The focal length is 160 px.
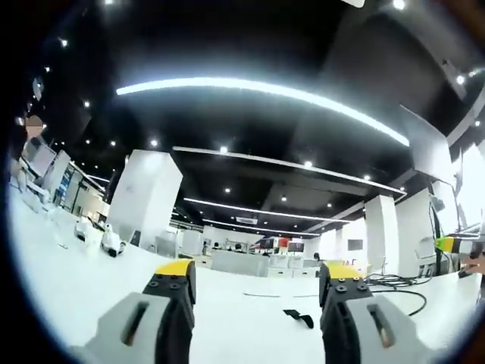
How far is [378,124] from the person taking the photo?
62.46 inches

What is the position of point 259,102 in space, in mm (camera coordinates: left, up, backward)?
(-64, 1259, -2167)

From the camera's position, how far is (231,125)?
263.4 cm

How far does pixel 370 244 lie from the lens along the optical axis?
331.9 cm

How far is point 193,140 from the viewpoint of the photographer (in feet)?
9.878

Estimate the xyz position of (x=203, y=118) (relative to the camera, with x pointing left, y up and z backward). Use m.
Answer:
(0.894, 1.190, -2.519)

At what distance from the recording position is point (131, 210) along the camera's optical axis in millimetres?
2279

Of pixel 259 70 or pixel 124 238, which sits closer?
pixel 259 70

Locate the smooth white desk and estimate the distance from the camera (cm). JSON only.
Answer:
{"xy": [226, 304], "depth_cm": 32.5}

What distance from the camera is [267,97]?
205.0 centimetres

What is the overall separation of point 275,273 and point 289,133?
2.333 m

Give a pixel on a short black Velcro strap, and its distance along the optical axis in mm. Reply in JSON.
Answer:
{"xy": [304, 318], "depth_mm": 243}

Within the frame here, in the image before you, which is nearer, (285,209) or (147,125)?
(147,125)

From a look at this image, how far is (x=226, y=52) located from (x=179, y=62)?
2.292 ft

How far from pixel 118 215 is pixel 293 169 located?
375.6 centimetres

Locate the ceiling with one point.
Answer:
(250,45)

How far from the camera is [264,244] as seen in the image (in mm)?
4904

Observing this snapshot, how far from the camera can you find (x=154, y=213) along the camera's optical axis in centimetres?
258.3

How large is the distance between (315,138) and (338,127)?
1.546 feet

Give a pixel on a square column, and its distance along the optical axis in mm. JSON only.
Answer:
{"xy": [144, 196], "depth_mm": 2434}

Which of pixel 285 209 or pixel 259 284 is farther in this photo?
pixel 285 209
